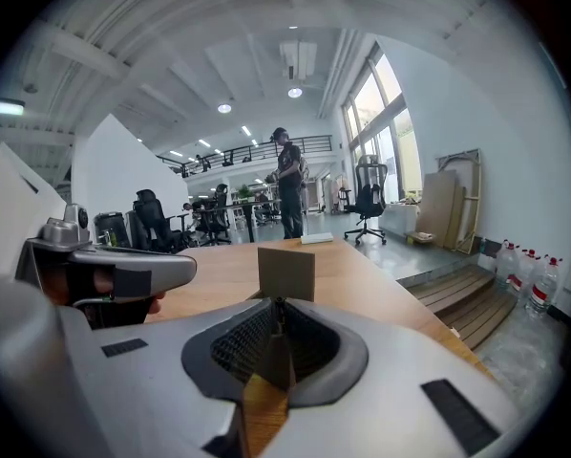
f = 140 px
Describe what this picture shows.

A wide-angle view from a gripper over a wooden table shows a small upright brown block between its jaws, with a standing person, office chairs and tall windows in a large white room behind.

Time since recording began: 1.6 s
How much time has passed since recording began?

1.6 seconds have passed since recording began.

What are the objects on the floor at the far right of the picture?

Clear plastic bottles with red caps

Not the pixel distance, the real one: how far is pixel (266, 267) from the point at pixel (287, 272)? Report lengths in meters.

0.031m

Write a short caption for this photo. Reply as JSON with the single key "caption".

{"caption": "A gripper's view across a wooden tabletop in a bright, high-ceilinged office"}

